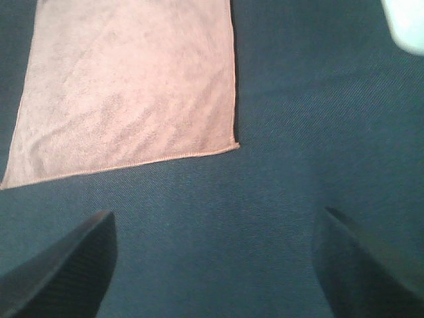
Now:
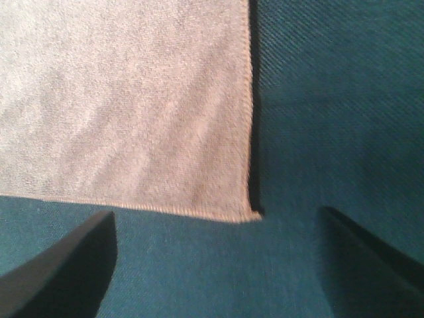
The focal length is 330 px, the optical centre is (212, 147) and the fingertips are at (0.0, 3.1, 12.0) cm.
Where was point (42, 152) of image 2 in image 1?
[95, 141]
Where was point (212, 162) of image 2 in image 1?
[213, 125]
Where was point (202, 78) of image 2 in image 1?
[209, 86]
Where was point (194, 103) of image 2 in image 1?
[205, 98]
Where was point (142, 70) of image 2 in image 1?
[175, 87]
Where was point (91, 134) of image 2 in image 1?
[137, 123]
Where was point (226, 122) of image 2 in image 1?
[222, 104]
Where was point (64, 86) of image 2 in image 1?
[121, 101]
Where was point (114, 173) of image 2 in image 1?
[150, 143]
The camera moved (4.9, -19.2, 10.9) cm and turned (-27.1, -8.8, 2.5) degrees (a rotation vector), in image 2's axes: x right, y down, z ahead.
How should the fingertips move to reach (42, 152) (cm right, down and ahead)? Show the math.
Same point in image 1: (95, 141)
Lens distortion: small
With the camera's turn undone = (95, 141) rotated by (27.1, 8.8, -2.5) degrees = (136, -21)
Parallax in y = -21 − 152 = -173 px
Pixels from centre = -21 − 147 = -168 px
Depth = (focal length × move down − pixels from centre × move ahead) ÷ parallax = (330 × (-19.2) − (-168) × 10.9) ÷ (-173) = (-6336 − (-1831.2)) ÷ (-173) = -4504.8 ÷ (-173) = 26.0 cm
Right of the camera ≈ -13.1 cm
Down from the camera ≈ 0.3 cm
Offset = (right, down, depth) − fingertips = (-13.1, 0.3, 26.0) − (0.0, 3.1, 12.0) = (-13.1, -2.8, 14.0) cm
Between the fingers? no
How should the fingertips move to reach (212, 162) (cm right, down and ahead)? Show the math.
Same point in image 1: (213, 125)
Lens distortion: small
With the camera's turn undone = (213, 125) rotated by (27.1, 8.8, -2.5) degrees = (265, -54)
Parallax in y = -54 − 162 = -216 px
Pixels from centre = -54 − 147 = -201 px
Depth = (focal length × move down − pixels from centre × move ahead) ÷ parallax = (330 × (-19.2) − (-201) × 10.9) ÷ (-216) = (-6336 − (-2190.9)) ÷ (-216) = -4145.1 ÷ (-216) = 19.2 cm
Right of the camera = (x − centre x) × depth ÷ focal length = (212 − 212) × 19.2 ÷ 330 = 0.0 cm
Down from the camera = (y − centre y) × depth ÷ focal length = (162 − 147) × 19.2 ÷ 330 = 0.9 cm
Offset = (right, down, depth) − fingertips = (0.0, 0.9, 19.2) − (0.0, 3.1, 12.0) = (0.0, -2.2, 7.2) cm
Between the fingers? no
